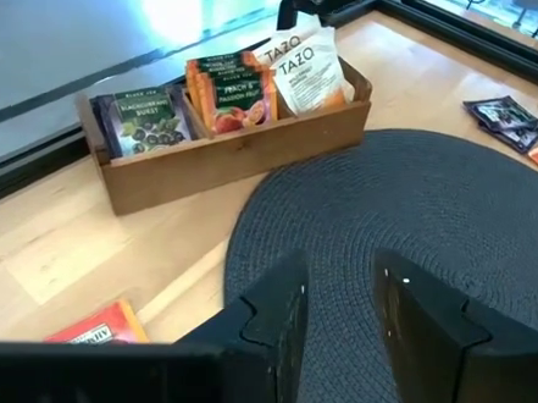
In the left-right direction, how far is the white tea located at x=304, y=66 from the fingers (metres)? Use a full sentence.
With respect to the gripper tips, the lateral displacement of the white tea located at x=304, y=66 is 0.014 m to the left.
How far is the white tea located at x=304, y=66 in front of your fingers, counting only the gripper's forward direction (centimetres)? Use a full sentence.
Counting only the direction the gripper points, the white tea located at x=304, y=66 is ahead of the jaw tips by 28.9 cm.
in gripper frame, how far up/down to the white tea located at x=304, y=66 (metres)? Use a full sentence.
The up/down move of the end effector in its own frame that lines it up with the white tea located at x=304, y=66 is 0.046 m up.
